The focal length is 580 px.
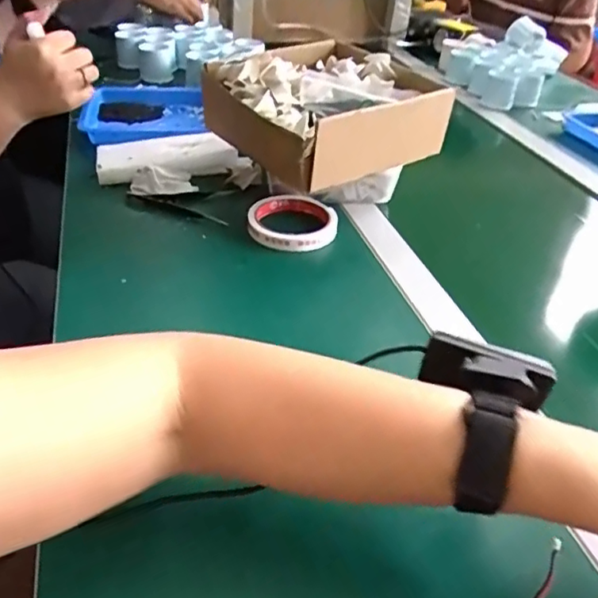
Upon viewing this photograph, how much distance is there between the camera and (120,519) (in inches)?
12.84

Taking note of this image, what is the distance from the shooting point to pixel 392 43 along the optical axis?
1252mm

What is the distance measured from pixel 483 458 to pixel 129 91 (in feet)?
2.68

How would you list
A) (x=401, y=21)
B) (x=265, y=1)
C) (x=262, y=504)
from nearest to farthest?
(x=262, y=504), (x=265, y=1), (x=401, y=21)

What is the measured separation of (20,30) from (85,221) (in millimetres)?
209

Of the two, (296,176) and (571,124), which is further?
(571,124)

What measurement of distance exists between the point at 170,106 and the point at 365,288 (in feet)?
1.49

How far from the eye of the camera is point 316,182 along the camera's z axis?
539 millimetres

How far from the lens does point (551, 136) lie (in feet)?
3.10

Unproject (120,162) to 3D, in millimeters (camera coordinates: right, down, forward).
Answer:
(-205, -156, 669)

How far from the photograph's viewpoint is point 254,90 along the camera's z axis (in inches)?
23.48

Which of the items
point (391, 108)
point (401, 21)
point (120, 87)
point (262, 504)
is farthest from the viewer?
point (401, 21)

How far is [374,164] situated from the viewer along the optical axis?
22.78 inches

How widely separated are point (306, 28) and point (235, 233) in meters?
0.74

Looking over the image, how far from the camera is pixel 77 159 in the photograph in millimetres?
724

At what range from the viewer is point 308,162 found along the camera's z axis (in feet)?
1.71

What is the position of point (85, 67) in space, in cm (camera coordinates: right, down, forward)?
(-23.4, -25.4, 63.9)

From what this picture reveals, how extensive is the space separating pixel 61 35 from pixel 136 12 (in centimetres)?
56.0

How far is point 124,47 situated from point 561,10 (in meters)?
1.29

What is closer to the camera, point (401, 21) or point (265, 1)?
point (265, 1)

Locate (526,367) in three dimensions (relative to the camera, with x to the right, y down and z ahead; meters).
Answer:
(0.122, 0.037, 0.314)

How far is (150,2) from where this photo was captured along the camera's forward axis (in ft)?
3.78

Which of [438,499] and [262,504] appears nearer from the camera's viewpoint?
[438,499]
